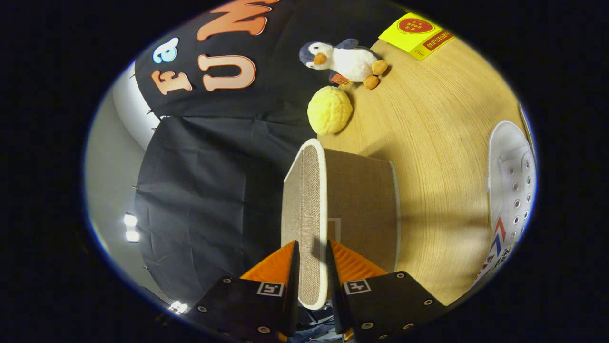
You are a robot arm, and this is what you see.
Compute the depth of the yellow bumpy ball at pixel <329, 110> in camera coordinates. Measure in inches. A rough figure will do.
15 in
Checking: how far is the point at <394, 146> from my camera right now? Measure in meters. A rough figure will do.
0.27 m
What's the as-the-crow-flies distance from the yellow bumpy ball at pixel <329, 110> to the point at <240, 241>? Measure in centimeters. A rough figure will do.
95 cm
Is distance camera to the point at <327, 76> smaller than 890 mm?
yes
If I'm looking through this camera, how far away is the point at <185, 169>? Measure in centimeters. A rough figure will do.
84 cm
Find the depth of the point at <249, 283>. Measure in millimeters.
64 mm
